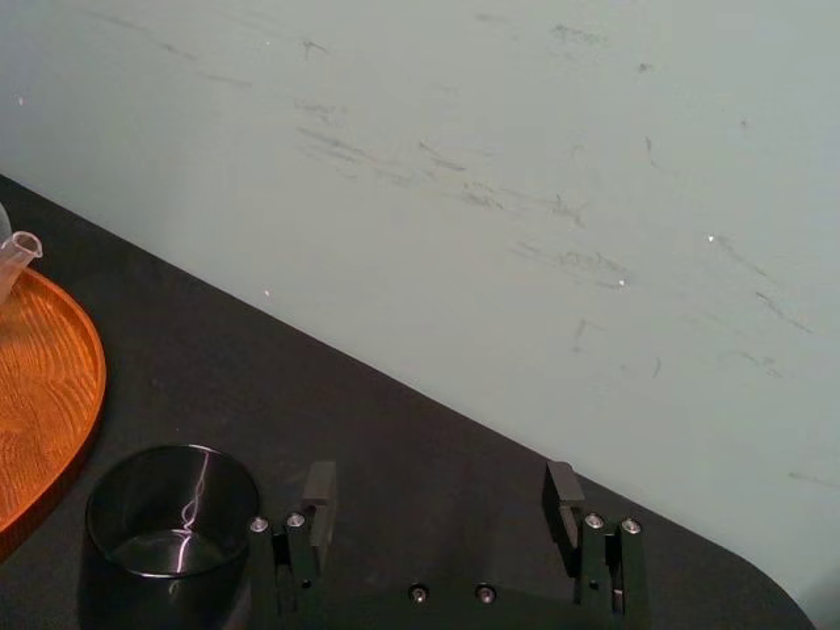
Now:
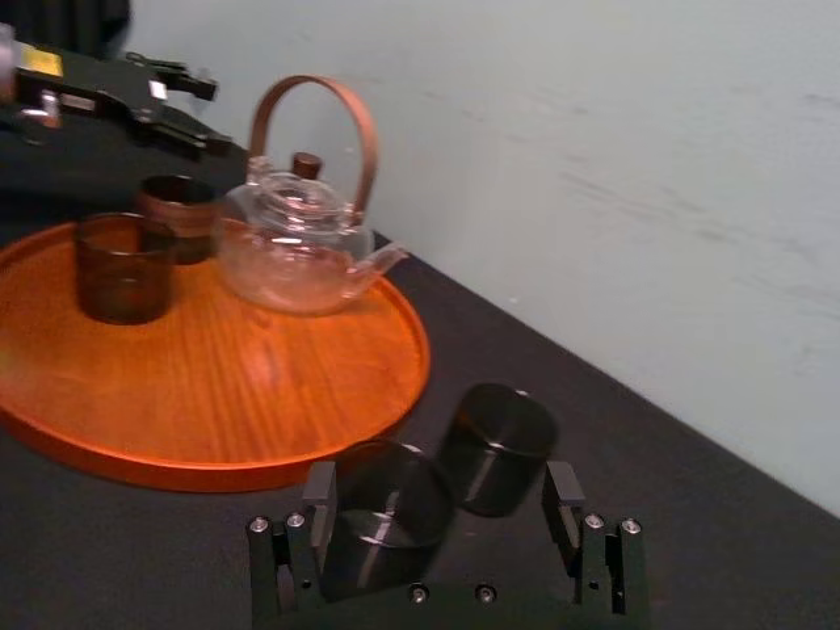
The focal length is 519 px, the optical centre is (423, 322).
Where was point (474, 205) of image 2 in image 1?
[198, 174]
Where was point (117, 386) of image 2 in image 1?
out of view
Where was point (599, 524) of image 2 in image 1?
on the gripper
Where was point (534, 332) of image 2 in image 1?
[292, 332]
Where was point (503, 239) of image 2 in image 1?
[241, 217]
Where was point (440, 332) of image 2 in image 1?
[146, 353]
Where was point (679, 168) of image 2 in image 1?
[431, 118]
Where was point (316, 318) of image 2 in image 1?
out of view
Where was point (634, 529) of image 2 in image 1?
on the gripper
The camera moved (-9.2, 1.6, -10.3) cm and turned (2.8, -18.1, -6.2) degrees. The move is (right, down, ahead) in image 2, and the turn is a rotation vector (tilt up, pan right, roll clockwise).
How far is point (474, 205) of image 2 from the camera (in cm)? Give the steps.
Same point in image 1: (198, 174)
Lens distortion: small
With the camera's turn undone = (198, 174) rotated by (-2.8, 18.1, 6.2) degrees = (390, 198)
Disparity in x = 390 - 474 = -84 px
Pixels from centre = 390 - 423 = -33 px
Depth = (focal length * move right - pixels from centre * move ahead) / disparity = (519 * (-9.2) - (-33) * (-10.3)) / (-84) = (-4774.8 - 339.9) / (-84) = -5114.7 / (-84) = 60.9 cm
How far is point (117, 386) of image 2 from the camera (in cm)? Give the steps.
Same point in image 1: out of view, so can't triangulate
Depth by eye ≈ 32.3 cm
